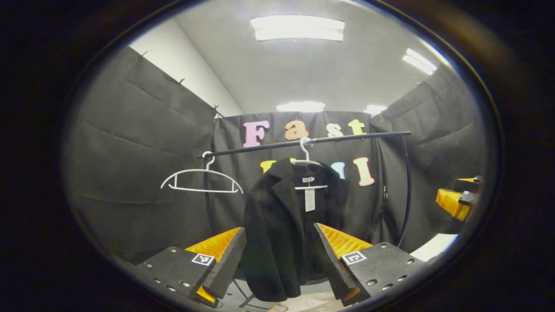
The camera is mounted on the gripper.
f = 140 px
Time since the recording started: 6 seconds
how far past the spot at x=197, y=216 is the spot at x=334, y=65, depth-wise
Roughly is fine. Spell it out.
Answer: eighty-four centimetres
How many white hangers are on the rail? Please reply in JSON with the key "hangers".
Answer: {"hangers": 2}
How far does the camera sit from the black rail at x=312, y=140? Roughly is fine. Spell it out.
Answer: fifty-two centimetres
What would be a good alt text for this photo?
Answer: Fisheye view of a dark coat on a rail in front of black curtains, with black and orange gripper jaws in the foreground.
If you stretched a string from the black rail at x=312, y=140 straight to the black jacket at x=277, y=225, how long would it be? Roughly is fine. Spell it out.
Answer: thirty-six centimetres
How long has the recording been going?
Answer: The recording has been going for 6 seconds.
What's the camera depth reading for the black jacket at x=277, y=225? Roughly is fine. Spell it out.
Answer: thirty-four centimetres
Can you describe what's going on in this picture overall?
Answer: A round, fisheye view shows a dark garment hanging from a rail in a space lined with black curtains, with an empty hanger to its left. Colorful letters decorate the curtain behind the rail, and two black and orange gripper jaws reach in from the bottom. Bright ceiling lights shine overhead.
